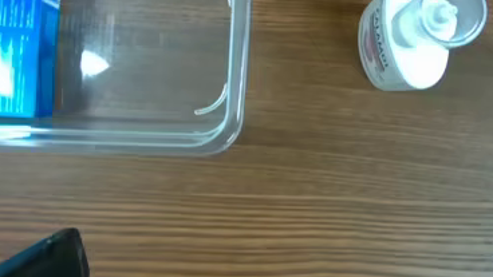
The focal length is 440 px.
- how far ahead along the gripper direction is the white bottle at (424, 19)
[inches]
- 4.3 in
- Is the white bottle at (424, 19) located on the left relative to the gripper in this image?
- no
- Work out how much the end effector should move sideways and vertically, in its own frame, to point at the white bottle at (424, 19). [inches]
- 2.0 in to the right; 0.9 in up
